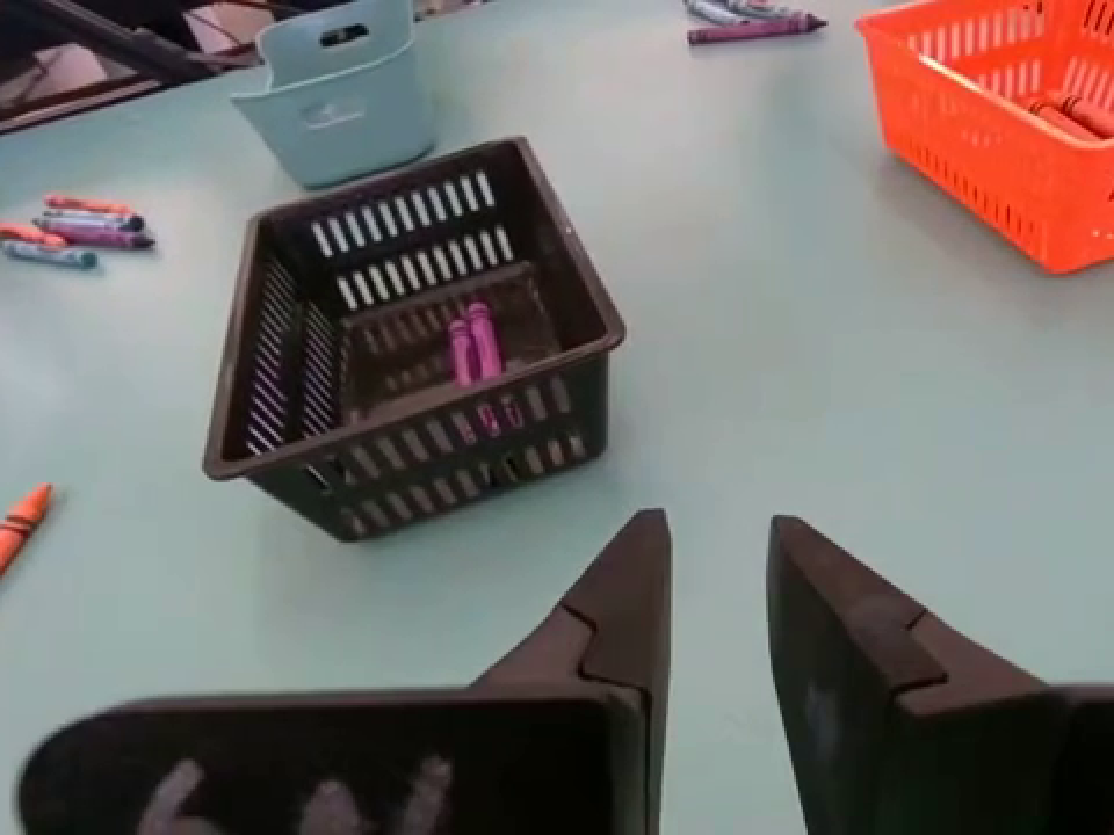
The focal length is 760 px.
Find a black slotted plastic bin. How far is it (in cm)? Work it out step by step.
Position in the image: (374, 444)
Endpoints: (214, 409), (600, 281)
Apparent span = √((600 − 214)² + (409 − 281)²) = 407 px
Actual span ≈ 11.0 cm
Depth = focal length × actual span ÷ apparent span = 760 × 11.0 ÷ 407 = 20.5 cm
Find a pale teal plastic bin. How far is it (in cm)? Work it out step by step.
Position in the image: (340, 117)
Endpoints: (246, 116), (417, 74)
Apparent span = √((417 − 246)² + (116 − 74)²) = 176 px
Actual span ≈ 9.2 cm
Depth = focal length × actual span ÷ apparent span = 760 × 9.2 ÷ 176 = 39.7 cm
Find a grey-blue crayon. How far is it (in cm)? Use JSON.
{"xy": [70, 256], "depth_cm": 41.5}
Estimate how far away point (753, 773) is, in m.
0.17
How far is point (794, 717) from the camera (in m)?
0.09
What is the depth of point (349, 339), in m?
0.31
